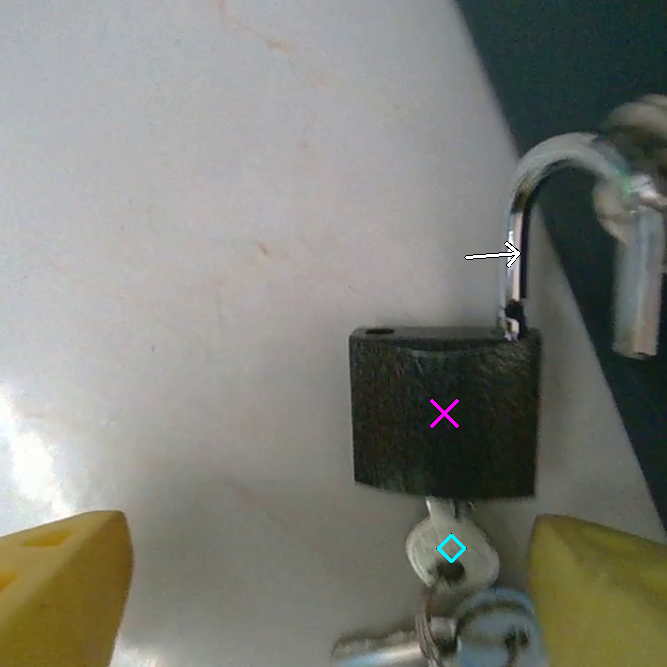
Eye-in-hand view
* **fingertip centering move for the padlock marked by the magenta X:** Right 2 cm, then up 2 cm.
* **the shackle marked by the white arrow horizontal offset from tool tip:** Right 3 cm.
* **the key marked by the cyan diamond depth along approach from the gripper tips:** 1 cm.
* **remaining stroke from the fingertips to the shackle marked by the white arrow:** 2 cm.
